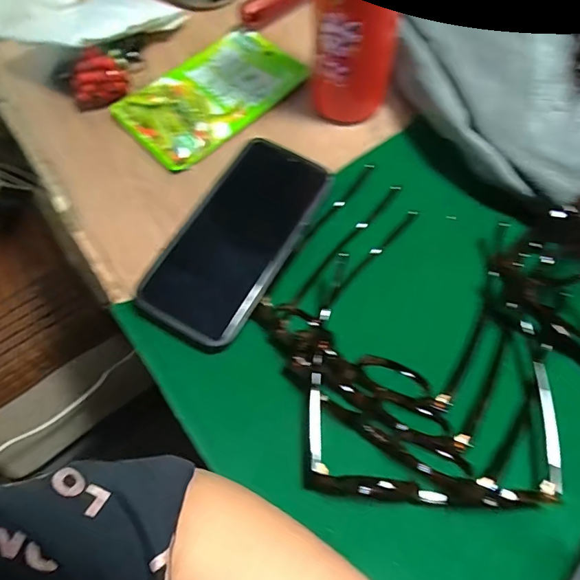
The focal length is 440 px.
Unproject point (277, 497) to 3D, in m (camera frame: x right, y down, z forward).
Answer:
(-0.007, 0.126, 0.267)

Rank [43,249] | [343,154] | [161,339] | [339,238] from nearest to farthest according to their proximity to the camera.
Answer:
[161,339] → [339,238] → [343,154] → [43,249]

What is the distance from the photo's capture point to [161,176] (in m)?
0.371

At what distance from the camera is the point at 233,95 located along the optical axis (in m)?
0.398

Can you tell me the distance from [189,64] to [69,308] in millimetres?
526

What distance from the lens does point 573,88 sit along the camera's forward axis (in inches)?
11.74

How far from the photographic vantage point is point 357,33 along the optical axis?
30.5 cm

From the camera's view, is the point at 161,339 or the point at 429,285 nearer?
the point at 161,339

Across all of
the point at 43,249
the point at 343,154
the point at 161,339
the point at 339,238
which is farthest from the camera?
the point at 43,249

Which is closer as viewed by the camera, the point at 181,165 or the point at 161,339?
the point at 161,339

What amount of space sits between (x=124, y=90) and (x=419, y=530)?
42.2cm

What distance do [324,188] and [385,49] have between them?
0.118 metres

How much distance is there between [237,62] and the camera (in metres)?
0.415

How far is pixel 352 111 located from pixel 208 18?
202mm

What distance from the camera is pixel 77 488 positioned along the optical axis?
175 millimetres

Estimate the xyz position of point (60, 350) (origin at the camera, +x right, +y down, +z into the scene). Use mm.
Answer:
(-413, 108, 790)

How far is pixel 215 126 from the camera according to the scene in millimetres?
384

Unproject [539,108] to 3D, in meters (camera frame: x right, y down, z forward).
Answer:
(0.172, -0.125, 0.302)

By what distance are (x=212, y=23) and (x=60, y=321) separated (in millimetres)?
563

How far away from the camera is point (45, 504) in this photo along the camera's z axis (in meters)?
0.162

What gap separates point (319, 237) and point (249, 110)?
0.147 meters

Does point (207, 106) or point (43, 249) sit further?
point (43, 249)

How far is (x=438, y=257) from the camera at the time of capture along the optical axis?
1.114ft
